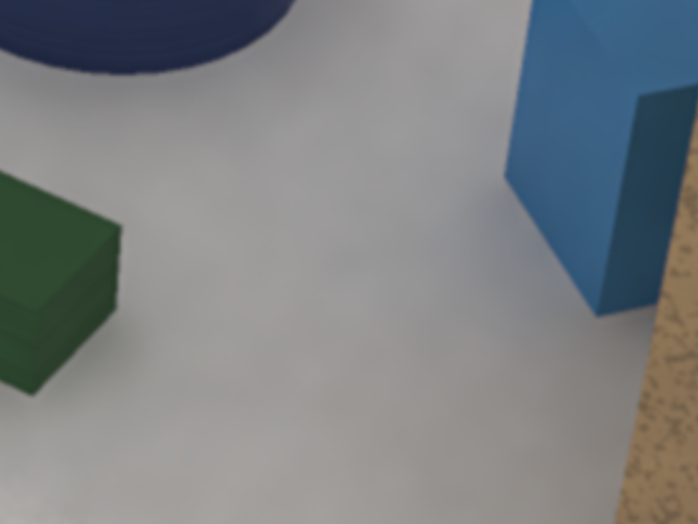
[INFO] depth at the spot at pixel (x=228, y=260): 0.967 meters
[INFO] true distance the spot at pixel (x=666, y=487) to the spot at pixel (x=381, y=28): 0.252 meters
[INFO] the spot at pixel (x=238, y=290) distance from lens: 0.958 meters
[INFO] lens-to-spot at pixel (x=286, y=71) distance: 1.029 meters
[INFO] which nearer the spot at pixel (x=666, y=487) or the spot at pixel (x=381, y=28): the spot at pixel (x=666, y=487)
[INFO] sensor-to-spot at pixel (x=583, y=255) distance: 0.964 meters
